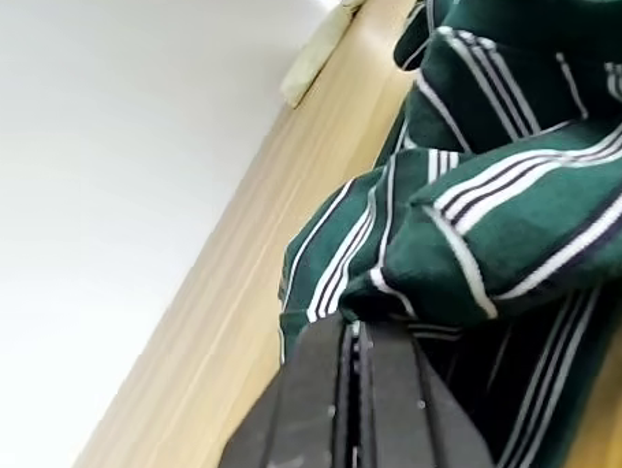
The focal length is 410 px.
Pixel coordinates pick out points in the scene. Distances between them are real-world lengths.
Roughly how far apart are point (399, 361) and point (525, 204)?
0.034m

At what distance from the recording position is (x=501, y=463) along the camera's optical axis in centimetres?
9.2

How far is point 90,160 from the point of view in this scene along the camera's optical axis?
0.660 m

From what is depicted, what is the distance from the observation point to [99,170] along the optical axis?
66.3 centimetres

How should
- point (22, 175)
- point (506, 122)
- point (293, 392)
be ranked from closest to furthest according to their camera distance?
1. point (293, 392)
2. point (506, 122)
3. point (22, 175)

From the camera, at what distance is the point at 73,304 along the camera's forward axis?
60.8cm

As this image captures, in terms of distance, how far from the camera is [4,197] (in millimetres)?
591

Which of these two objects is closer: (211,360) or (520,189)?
(520,189)

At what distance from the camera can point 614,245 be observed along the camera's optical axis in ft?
0.196

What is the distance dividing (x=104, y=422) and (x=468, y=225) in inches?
24.71

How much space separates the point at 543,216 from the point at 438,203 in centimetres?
1.8

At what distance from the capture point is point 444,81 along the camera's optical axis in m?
0.104

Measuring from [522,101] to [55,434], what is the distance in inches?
26.79

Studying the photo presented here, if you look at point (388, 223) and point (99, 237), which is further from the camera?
point (99, 237)

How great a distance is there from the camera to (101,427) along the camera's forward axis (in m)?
0.557

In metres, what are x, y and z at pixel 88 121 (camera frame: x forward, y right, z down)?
(0.669, -0.330, -0.166)

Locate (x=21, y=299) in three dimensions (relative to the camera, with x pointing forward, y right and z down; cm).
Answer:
(57.7, -38.0, 8.8)

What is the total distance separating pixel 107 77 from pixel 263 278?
1.716 feet

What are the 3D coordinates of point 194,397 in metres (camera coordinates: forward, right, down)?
(0.324, -0.091, 0.129)

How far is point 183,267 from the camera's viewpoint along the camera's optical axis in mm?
694

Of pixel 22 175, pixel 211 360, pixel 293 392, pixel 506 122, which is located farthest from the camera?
pixel 22 175

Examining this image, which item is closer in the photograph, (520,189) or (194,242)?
(520,189)
